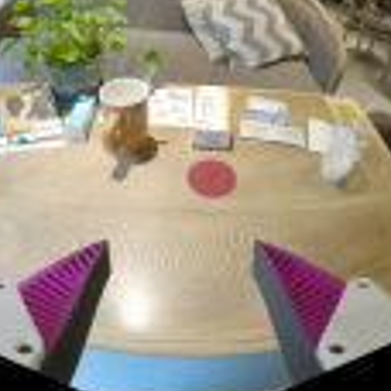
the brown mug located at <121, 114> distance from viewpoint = 48.1 cm
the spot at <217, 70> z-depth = 123.6 cm
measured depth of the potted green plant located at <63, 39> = 51.4 cm
